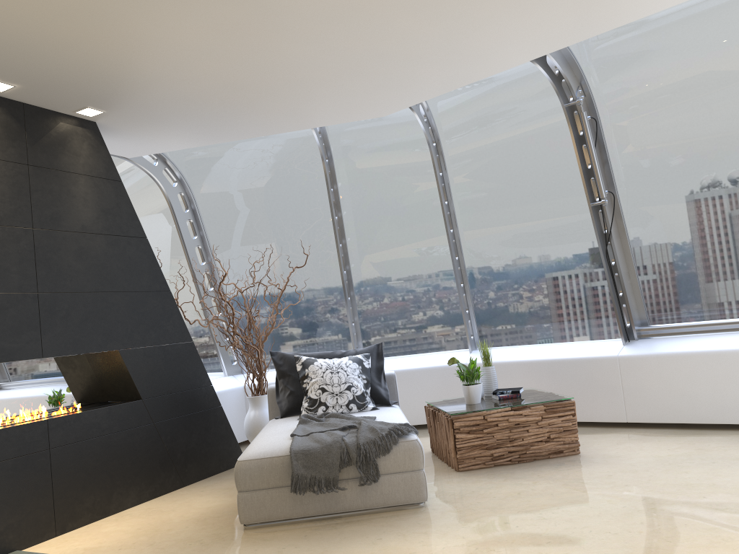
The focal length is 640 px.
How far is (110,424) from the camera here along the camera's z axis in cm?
462

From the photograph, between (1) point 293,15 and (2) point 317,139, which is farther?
(2) point 317,139

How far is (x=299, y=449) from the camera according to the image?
12.6ft

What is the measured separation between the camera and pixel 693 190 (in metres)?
5.27

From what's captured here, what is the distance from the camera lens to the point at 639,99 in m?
5.31

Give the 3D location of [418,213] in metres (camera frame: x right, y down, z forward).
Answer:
(0.52, -0.67, 6.77)

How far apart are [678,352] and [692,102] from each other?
2013 mm

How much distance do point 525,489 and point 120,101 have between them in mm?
3798

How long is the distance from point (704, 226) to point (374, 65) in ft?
10.1

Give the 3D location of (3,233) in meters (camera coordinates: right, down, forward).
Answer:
(-2.35, -0.28, 4.10)

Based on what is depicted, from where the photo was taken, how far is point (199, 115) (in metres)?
4.99

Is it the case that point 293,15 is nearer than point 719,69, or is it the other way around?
point 293,15

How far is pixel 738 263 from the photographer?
17.2 ft

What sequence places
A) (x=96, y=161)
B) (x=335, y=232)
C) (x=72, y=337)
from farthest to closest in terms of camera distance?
(x=335, y=232), (x=96, y=161), (x=72, y=337)

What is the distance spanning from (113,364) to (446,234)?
3543 mm

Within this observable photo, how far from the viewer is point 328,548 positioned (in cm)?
336

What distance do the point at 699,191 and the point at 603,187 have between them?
75cm

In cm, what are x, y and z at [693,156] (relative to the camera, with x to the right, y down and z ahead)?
(263, -98, 520)

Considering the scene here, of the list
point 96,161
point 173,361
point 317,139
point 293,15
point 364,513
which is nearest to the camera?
point 293,15

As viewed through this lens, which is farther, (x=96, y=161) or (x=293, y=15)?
(x=96, y=161)

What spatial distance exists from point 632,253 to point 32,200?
4844mm

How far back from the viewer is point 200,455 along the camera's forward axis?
17.6 ft

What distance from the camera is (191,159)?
22.1 feet
